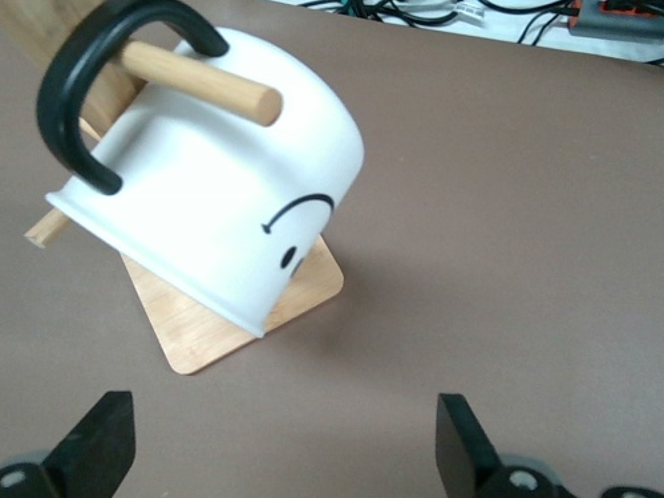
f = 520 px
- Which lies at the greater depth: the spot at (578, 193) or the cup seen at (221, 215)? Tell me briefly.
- The spot at (578, 193) is further.
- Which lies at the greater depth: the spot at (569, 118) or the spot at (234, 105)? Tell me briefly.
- The spot at (569, 118) is further.
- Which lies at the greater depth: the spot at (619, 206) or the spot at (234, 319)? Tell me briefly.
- The spot at (619, 206) is further.
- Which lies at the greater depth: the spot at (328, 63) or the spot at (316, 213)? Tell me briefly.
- The spot at (328, 63) is further.
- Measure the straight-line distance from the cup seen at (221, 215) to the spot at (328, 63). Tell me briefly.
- Approximately 15.0 inches.
